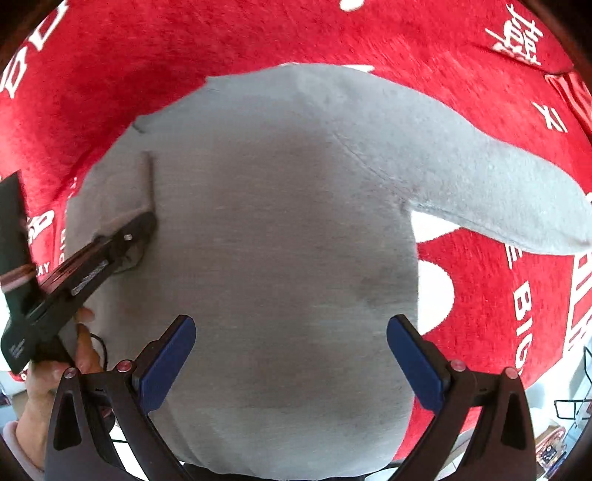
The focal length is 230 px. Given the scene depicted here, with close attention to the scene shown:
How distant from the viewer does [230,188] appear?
0.578 ft

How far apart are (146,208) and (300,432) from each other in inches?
9.46

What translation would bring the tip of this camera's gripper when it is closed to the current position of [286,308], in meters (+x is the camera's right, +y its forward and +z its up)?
(-0.005, 0.027, -0.005)

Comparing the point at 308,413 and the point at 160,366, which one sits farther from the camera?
the point at 308,413

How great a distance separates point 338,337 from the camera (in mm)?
149

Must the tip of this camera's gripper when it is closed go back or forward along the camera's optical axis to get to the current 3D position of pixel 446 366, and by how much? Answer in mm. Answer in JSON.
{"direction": "back", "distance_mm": 67}

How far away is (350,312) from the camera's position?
0.150 m

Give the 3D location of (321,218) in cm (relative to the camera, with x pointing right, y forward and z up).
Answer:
(2.1, 16.3, 2.2)

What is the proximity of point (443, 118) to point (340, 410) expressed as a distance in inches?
11.14

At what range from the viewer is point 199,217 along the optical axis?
0.578 feet

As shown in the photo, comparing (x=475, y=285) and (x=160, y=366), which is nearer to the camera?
(x=160, y=366)

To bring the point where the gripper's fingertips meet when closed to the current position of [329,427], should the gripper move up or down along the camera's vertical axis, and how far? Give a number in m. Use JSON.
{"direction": "down", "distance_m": 0.105}

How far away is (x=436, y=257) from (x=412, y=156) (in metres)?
0.085

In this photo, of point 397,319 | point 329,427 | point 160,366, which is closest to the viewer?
point 160,366

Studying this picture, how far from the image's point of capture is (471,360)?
0.137m

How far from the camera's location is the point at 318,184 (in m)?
0.166

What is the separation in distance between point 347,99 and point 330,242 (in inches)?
5.38

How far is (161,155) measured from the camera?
0.648 ft

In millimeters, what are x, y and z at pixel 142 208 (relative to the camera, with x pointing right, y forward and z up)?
(-144, 183, 39)

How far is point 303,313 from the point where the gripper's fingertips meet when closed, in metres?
0.027

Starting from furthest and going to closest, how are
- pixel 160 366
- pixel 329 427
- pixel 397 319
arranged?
1. pixel 329 427
2. pixel 397 319
3. pixel 160 366

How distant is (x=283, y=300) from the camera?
157 mm

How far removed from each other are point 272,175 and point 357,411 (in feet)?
0.651

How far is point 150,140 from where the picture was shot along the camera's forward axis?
0.682 feet

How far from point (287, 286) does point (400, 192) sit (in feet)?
0.364

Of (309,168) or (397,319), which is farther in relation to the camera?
(309,168)

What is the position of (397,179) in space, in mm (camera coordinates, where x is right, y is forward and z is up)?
(83, 160, 55)
